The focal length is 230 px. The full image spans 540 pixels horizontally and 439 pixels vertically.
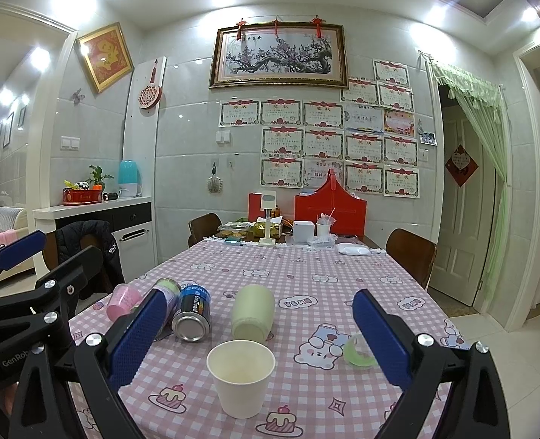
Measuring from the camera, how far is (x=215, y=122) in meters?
1.507

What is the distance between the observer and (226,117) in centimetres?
149.2

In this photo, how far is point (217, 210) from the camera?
1.590 meters

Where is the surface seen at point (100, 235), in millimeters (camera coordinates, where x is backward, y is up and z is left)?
(-947, -73, 847)

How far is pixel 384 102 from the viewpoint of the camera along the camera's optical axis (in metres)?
1.322

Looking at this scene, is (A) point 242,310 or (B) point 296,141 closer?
(A) point 242,310

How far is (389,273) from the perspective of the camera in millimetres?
702

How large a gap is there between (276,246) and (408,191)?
1.045 meters

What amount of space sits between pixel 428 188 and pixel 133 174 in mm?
2149

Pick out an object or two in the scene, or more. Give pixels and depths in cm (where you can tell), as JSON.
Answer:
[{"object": "pink cup", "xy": [123, 302], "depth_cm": 35.7}, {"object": "green-lidded jar", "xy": [166, 289]}, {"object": "green tape roll", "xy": [354, 353], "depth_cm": 31.8}, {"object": "blue can", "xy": [193, 313], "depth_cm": 34.2}, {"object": "white paper cup", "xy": [240, 376], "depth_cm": 25.2}, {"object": "pink checked tablecloth", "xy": [316, 413], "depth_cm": 21.4}]

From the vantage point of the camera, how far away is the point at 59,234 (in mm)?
727

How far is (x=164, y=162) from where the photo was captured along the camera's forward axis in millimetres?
1597

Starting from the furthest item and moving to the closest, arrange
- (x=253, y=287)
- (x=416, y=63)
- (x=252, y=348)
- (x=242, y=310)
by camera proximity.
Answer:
(x=416, y=63), (x=253, y=287), (x=242, y=310), (x=252, y=348)

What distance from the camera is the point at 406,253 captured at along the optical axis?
37.90 inches

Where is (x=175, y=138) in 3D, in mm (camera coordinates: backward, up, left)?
(-1560, 605, 690)

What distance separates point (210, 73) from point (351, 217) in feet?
4.562

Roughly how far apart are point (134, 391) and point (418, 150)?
1802 millimetres
